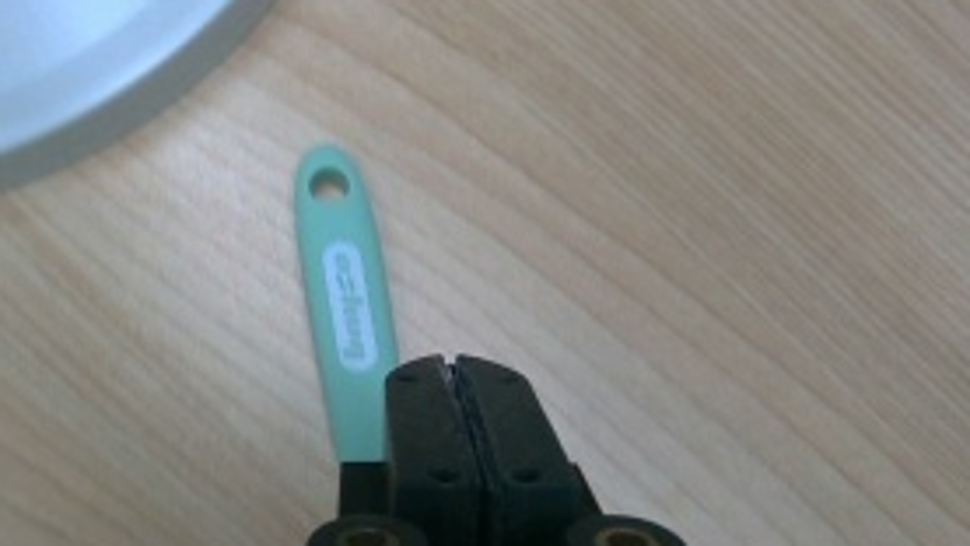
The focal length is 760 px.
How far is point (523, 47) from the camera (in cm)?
15.8
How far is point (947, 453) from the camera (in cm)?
14.7
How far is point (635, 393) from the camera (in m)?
0.146
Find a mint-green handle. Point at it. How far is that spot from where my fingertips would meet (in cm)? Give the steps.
Where the fingertips would meet: pixel (444, 415), depth ≈ 11.2 cm
Mint-green handle: pixel (344, 288), depth ≈ 14.2 cm
Forward = object depth - fingertip depth = 14.2 - 11.2 = 3.0 cm
Right of the fingertips ≈ -1.6 cm
Down from the fingertips ≈ -2.2 cm
Total distance = √(forward² + right² + down²) = √(3.0² + (-1.6)² + (-2.2)²) = 4.0 cm
